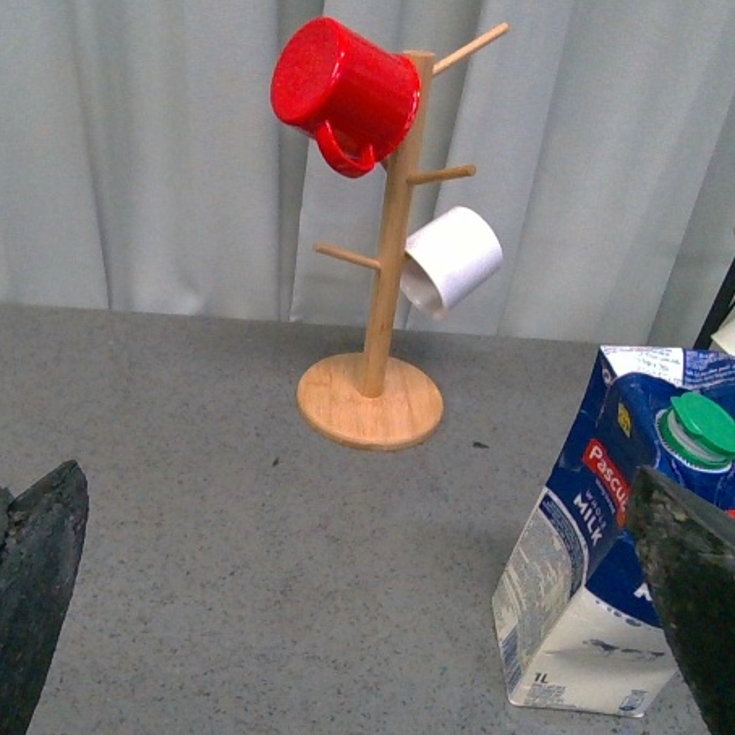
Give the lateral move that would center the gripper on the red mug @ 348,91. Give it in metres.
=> right by 0.025 metres
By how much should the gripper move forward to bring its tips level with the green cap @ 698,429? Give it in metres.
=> roughly 0.133 metres
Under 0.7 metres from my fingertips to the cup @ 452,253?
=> yes
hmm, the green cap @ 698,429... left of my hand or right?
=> right
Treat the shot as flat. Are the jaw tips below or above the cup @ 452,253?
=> below
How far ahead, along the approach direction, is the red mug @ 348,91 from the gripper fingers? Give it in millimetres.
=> roughly 332 millimetres
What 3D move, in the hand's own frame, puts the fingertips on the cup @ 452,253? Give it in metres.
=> right by 0.116 metres / down by 0.104 metres / forward by 0.400 metres
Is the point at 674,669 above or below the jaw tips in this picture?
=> below
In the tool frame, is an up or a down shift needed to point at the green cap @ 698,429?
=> down
